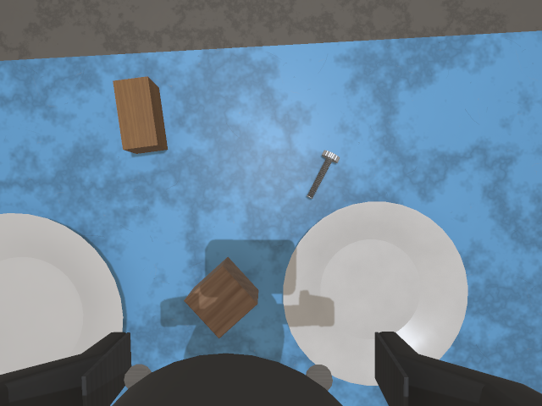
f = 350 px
From where this photo was taken, how far away is the bolt at (323, 171)?
[a] 21.3 cm
[b] 64.4 cm
[c] 12.3 cm
[d] 37.1 cm
[d]
What's the distance from my viewpoint to the cube at (223, 298)?
[a] 33.4 cm
[b] 82.3 cm
[c] 129.1 cm
[d] 52.5 cm
[a]
What distance is pixel (299, 248) from the camera at?
[a] 14.4 cm
[b] 36.3 cm
[c] 22.8 cm
[b]
Is the gap between the camera and the plate at (373, 288) smaller than 29 cm?
[a] No
[b] Yes
[a]
Report the depth value at the block at (140, 115).
[a] 34.2 cm
[b] 52.4 cm
[a]
